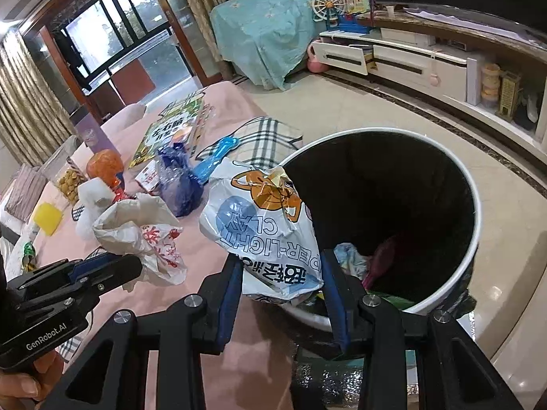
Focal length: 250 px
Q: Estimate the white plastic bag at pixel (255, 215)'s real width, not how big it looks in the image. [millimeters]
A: 41 millimeters
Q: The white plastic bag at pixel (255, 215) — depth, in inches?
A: 4 inches
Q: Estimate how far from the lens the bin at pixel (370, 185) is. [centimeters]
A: 28 centimeters
